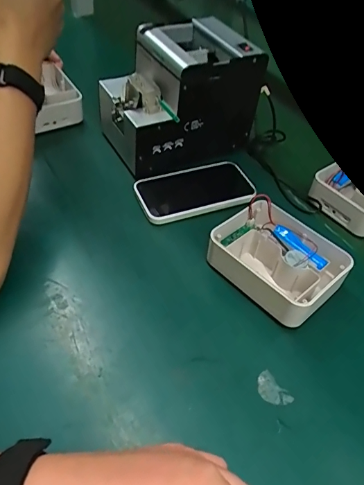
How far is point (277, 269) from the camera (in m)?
0.424
